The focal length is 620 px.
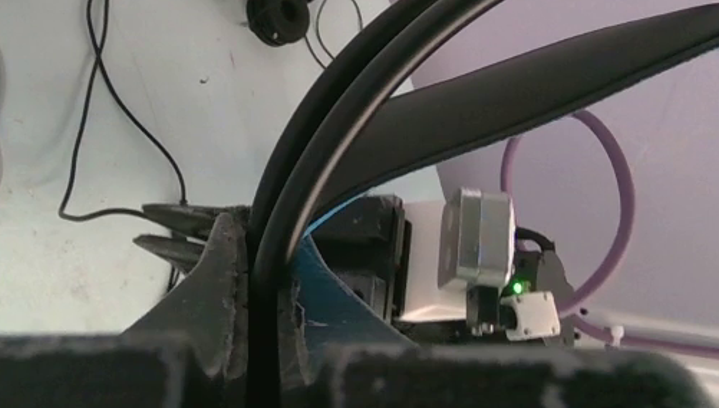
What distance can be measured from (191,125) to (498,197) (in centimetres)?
35.9

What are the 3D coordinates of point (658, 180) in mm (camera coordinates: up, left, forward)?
(30, -343, 770)

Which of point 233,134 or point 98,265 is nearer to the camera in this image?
point 98,265

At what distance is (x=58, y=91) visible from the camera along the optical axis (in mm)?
455

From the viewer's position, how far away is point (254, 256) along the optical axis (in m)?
0.11

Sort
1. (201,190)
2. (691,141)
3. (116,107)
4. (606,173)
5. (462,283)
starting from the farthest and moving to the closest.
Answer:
1. (606,173)
2. (691,141)
3. (201,190)
4. (116,107)
5. (462,283)

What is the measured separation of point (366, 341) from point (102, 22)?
50.0 cm

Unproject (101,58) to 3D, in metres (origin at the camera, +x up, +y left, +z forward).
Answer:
(0.123, 0.218, 0.488)

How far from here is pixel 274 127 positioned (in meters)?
0.64

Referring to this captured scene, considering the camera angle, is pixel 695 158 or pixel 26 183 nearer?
pixel 26 183

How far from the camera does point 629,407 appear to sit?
0.04 meters

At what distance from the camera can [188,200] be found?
54.5 cm

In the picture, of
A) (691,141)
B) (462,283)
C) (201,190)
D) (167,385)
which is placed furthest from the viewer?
(691,141)

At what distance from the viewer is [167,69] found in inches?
21.30

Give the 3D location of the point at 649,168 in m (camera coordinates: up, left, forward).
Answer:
(0.044, -0.335, 0.772)

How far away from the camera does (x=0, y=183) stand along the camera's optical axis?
1.356ft

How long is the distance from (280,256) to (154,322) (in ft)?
0.08

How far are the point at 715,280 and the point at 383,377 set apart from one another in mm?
837

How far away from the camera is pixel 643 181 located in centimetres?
78.0

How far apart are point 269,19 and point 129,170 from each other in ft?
0.74

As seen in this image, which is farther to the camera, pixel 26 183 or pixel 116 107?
pixel 116 107

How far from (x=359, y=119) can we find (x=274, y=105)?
1.838 feet

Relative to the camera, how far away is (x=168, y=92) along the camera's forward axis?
1.771 feet
